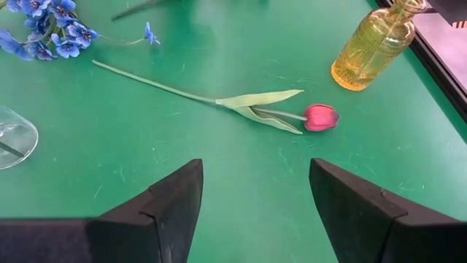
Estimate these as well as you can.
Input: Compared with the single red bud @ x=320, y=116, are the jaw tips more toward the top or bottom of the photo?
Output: Bottom.
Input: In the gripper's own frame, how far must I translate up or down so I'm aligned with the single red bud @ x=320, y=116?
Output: 3.0 centimetres down.
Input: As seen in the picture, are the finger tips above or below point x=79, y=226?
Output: Above.
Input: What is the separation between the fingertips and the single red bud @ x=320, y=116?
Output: 21.4 centimetres.
